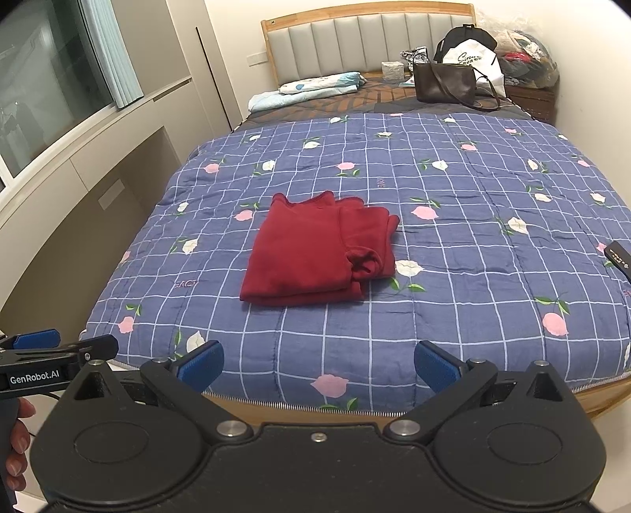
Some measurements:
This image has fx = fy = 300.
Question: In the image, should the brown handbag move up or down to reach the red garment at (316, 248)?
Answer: down

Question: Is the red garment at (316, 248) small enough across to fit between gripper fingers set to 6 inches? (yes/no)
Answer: no

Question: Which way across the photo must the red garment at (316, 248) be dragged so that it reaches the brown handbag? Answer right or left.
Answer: right

